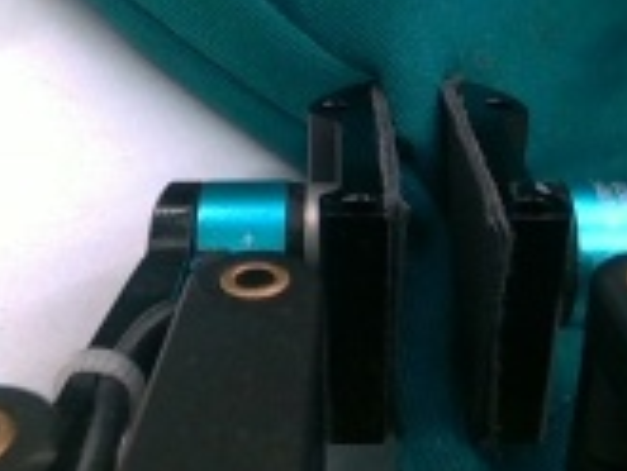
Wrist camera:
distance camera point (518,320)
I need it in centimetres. 8.0 centimetres
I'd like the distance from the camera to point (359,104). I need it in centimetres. 9.5 centimetres
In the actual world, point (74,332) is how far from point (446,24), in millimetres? 62 millimetres
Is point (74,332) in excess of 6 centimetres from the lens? yep
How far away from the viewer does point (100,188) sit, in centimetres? 11.2 centimetres
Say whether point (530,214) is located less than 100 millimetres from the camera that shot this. yep
